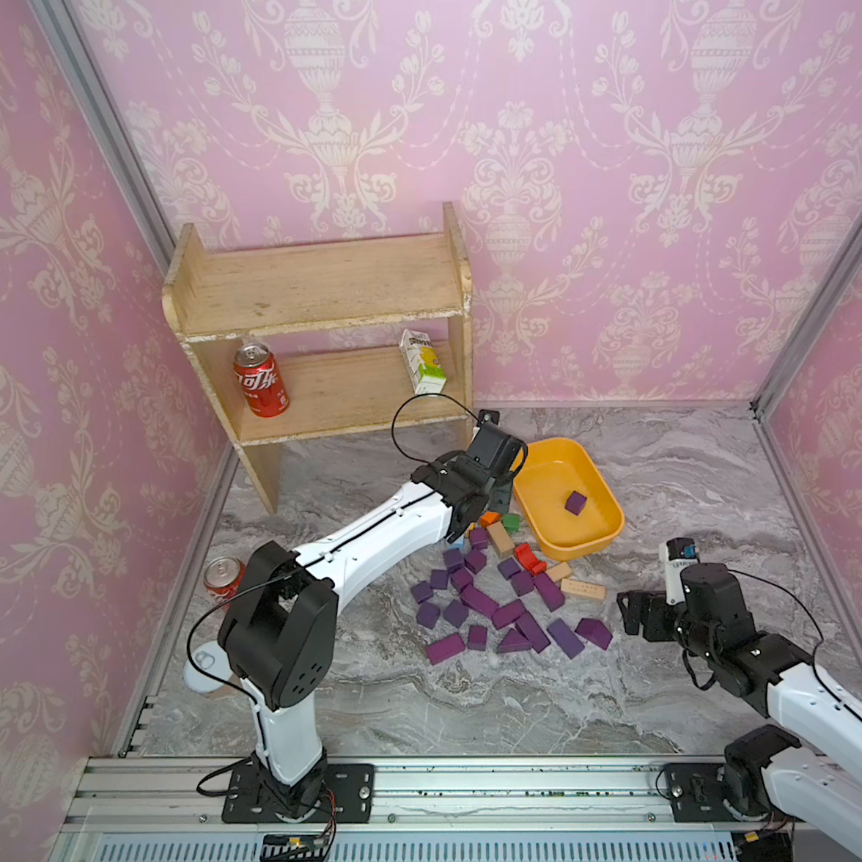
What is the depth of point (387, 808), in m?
0.747
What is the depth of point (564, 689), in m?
0.845
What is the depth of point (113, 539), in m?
0.843
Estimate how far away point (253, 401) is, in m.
0.883
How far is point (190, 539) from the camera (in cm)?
107.3
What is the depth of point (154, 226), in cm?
91.0
